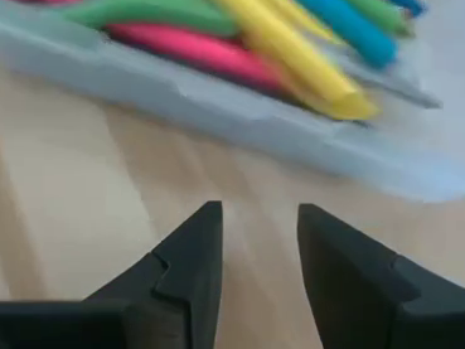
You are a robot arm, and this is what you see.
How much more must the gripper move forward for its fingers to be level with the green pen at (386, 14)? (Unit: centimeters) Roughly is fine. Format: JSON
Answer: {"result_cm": 7}
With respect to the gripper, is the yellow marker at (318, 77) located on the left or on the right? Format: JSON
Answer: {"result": "right"}
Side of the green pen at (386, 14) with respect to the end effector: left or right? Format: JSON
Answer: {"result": "right"}
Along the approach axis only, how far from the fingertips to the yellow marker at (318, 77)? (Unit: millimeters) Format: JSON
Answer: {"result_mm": 43}
